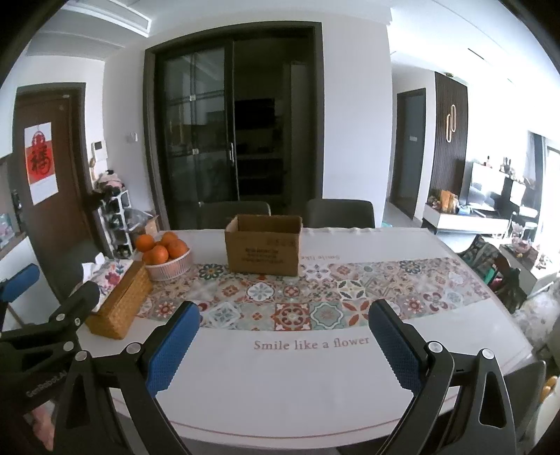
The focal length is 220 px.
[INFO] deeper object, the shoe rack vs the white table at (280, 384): The shoe rack
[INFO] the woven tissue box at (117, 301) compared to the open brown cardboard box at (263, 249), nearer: The woven tissue box
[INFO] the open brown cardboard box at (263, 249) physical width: 23.2 cm
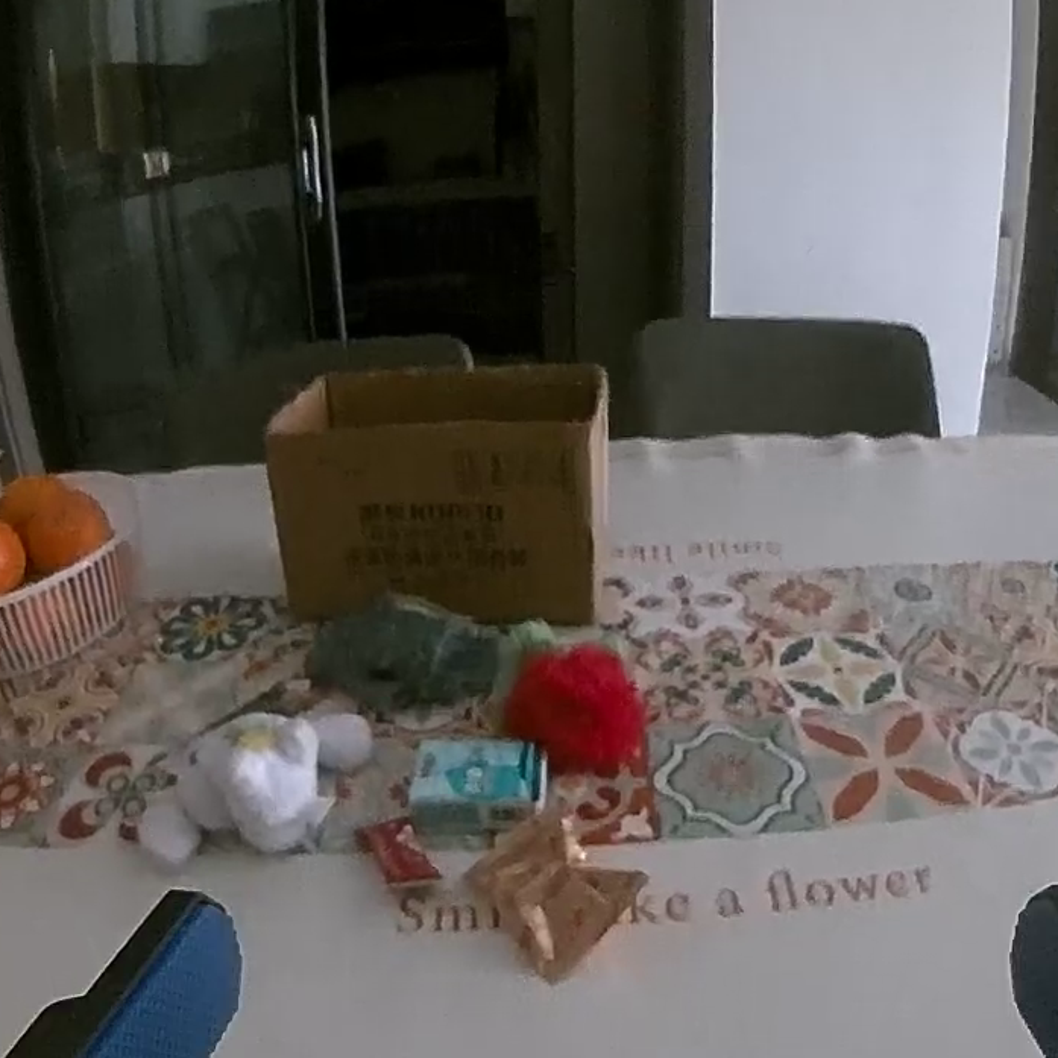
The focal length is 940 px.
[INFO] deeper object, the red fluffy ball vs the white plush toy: The red fluffy ball
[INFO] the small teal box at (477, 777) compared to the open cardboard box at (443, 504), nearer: The small teal box
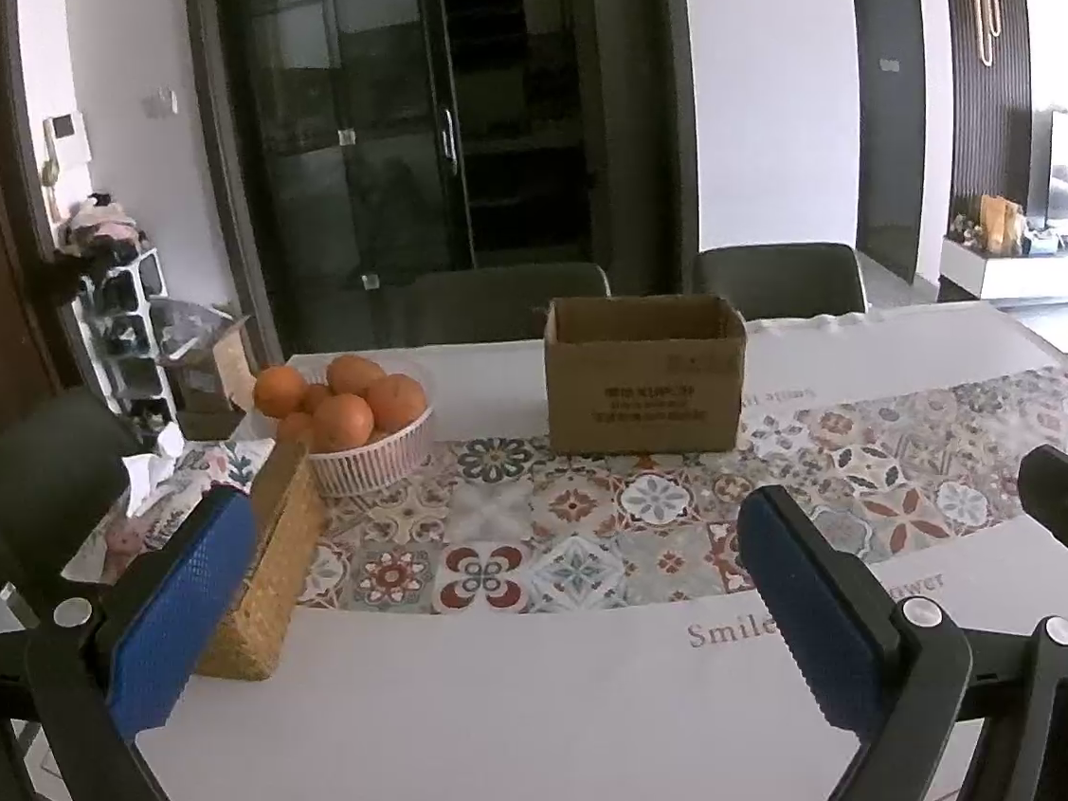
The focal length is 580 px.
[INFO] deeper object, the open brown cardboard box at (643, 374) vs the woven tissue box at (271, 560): The open brown cardboard box
